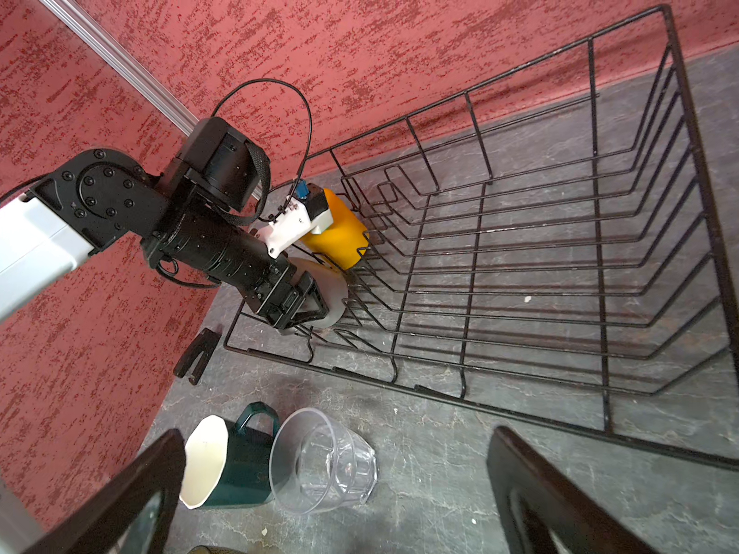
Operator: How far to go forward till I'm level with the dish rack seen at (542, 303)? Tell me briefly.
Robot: Roughly 210 mm.
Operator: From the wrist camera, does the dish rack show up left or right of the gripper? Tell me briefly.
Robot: Pretty sure it's right.
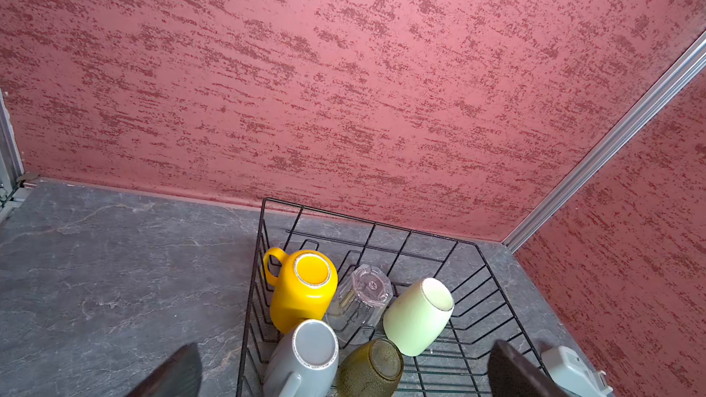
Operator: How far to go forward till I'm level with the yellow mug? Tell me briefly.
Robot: Roughly 221 mm.
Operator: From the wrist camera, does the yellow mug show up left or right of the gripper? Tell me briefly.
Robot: Pretty sure it's left.
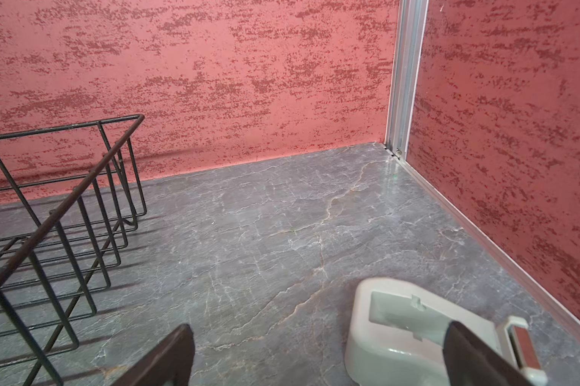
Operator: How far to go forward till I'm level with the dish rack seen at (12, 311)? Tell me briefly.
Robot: Roughly 31 mm.
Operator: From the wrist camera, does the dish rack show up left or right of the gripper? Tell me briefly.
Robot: Pretty sure it's left.
